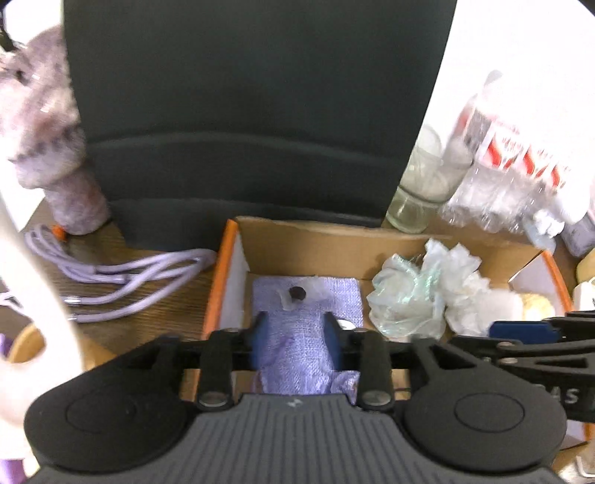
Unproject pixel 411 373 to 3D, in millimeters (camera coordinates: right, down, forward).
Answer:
(37, 39, 77)

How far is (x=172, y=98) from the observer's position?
0.494 ft

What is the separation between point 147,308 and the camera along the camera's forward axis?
0.224 metres

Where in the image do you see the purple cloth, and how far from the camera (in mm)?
[309,350], 198 mm

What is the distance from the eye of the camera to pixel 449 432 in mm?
41

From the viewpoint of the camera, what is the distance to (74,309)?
0.207 meters

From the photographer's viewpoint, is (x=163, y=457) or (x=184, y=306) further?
(x=184, y=306)

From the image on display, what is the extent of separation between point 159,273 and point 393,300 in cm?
19.9

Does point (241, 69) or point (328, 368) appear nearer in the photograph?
point (241, 69)

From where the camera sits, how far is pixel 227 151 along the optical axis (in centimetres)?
18.4

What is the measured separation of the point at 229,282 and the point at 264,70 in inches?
5.42

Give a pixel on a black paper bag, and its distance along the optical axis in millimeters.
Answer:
[242, 112], 161 millimeters

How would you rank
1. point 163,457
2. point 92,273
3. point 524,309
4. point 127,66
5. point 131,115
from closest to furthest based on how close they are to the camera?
point 163,457, point 127,66, point 131,115, point 524,309, point 92,273

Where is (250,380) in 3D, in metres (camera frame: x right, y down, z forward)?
(-0.034, 0.099, 0.193)

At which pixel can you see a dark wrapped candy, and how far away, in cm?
[298,293], 22.8 cm

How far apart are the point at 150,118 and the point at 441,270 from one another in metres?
0.243

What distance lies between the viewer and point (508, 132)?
0.205 metres

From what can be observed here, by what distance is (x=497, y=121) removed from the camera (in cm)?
20.5

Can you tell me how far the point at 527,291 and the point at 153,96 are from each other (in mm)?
402

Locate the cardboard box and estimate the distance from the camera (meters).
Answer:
(223, 268), 0.177 meters

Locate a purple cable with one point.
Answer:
(123, 276)

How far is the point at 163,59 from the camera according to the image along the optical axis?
128 millimetres
